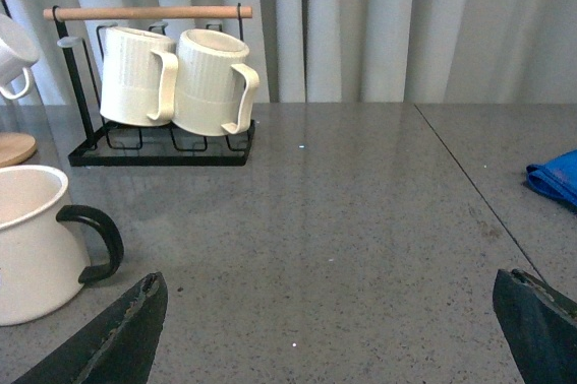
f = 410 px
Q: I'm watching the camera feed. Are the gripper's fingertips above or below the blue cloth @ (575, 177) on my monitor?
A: below
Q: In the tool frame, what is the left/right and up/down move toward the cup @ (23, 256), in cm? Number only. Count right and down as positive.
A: [-18.1, 10.1]
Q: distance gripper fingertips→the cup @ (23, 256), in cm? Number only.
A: 24.5
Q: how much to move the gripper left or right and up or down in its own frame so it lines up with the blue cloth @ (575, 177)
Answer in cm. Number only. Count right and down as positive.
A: [28.1, 12.1]
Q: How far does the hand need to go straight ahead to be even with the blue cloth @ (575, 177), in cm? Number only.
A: 27.9
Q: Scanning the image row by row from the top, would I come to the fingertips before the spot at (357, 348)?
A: yes
